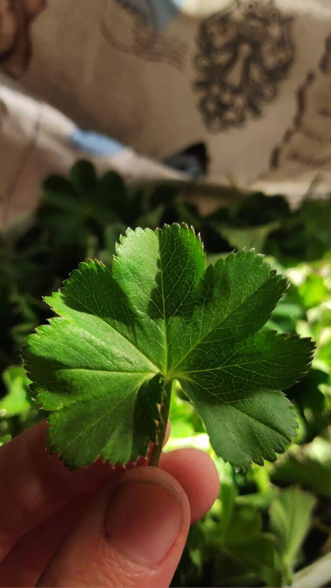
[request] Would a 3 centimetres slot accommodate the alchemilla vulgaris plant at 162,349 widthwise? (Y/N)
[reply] N
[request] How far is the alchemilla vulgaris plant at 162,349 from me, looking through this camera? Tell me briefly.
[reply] Roughly 14.7 centimetres from the viewpoint.
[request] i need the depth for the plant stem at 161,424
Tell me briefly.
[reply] 14.2 centimetres, roughly.
